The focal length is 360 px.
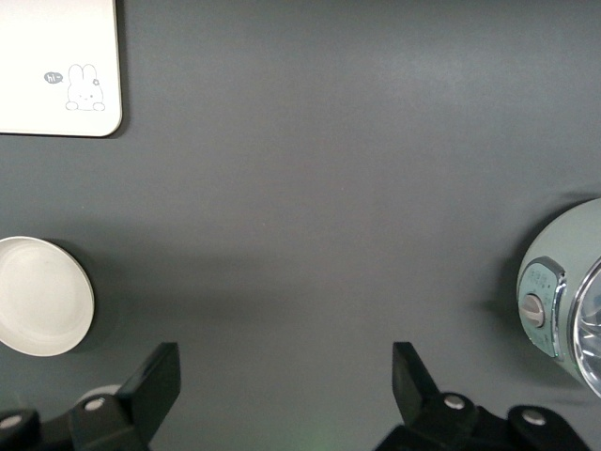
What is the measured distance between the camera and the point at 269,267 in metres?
0.549

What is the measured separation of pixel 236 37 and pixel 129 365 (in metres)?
0.540

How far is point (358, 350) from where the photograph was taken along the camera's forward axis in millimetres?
566

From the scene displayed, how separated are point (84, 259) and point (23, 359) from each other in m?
0.226

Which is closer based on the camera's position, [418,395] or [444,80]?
[418,395]

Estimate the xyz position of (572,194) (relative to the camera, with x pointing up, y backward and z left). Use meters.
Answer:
(0.044, -0.494, -0.370)

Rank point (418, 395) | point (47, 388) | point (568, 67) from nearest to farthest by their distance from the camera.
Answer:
point (418, 395) < point (568, 67) < point (47, 388)

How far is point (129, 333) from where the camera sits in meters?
0.592

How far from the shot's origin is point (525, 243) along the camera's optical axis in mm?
512

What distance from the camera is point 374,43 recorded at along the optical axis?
47.5cm

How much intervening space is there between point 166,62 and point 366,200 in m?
0.338

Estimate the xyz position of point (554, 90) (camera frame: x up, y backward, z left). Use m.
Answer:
(0.178, -0.469, -0.328)

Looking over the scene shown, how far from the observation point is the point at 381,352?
22.18 inches

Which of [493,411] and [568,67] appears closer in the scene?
[568,67]

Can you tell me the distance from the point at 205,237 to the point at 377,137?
29.0cm

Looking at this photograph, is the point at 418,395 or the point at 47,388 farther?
the point at 47,388

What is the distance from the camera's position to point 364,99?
49.0cm

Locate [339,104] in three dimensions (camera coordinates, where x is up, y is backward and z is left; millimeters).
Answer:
(166, -493, -49)

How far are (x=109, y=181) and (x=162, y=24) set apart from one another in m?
0.236

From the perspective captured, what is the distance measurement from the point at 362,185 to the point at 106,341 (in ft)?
1.594

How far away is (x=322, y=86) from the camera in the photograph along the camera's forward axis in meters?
0.491

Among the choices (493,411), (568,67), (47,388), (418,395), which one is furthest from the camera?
(47,388)

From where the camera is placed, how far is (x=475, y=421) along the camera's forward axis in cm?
9.7
